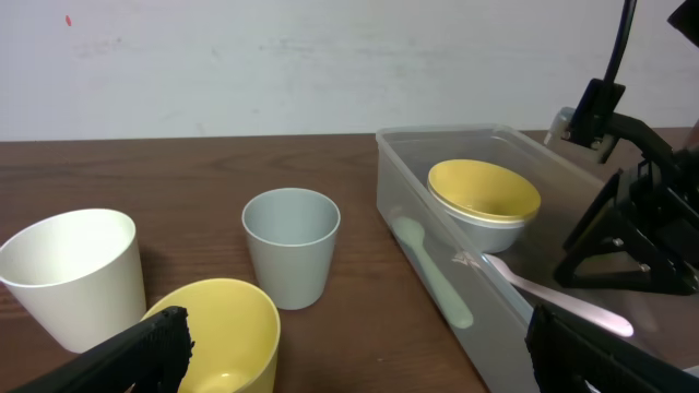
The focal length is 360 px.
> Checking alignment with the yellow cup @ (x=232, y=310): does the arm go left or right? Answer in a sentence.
Relative to the gripper, the yellow cup @ (x=232, y=310) is on the left.
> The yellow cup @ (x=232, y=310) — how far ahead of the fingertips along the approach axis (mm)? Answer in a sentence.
In the gripper's forward direction, the gap from the tips to the yellow cup @ (x=232, y=310) measures 101mm.
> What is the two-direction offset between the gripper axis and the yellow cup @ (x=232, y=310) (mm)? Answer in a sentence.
To center the yellow cup @ (x=232, y=310) on the tool axis, the gripper moves 76mm left and 93mm down.
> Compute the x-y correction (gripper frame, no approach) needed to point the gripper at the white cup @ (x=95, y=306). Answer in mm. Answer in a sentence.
To line the gripper up with the white cup @ (x=95, y=306) in its own frame, it should move 168mm left and 94mm down.
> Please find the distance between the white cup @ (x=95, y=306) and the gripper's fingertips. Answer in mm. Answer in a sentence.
The distance separating the white cup @ (x=95, y=306) from the fingertips is 219mm.
